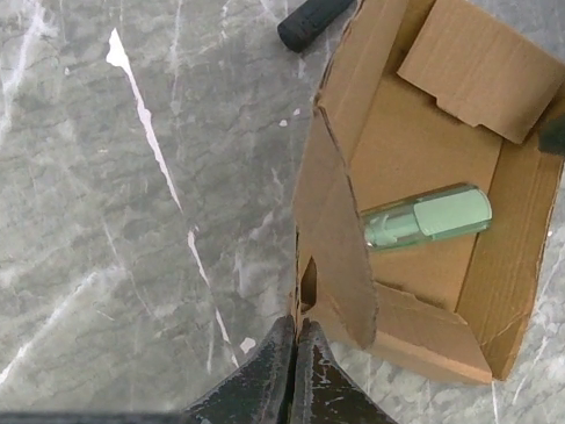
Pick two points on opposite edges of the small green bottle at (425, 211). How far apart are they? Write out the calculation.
Physical size ≈ 2.5 cm
Endpoints: (422, 195), (431, 239)
Size in the image = √((431 − 422)² + (239 − 195)²) = 45 px
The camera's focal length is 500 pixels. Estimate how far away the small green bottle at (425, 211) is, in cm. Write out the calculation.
Depth = focal length × physical size ÷ size in the image = 500 × 2.5 ÷ 45 = 27.8 cm
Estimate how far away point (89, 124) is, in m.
0.246
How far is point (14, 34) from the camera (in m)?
0.243
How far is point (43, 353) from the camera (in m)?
0.221
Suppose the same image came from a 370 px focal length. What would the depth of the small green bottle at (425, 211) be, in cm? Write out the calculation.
Depth = focal length × physical size ÷ size in the image = 370 × 2.5 ÷ 45 = 20.6 cm
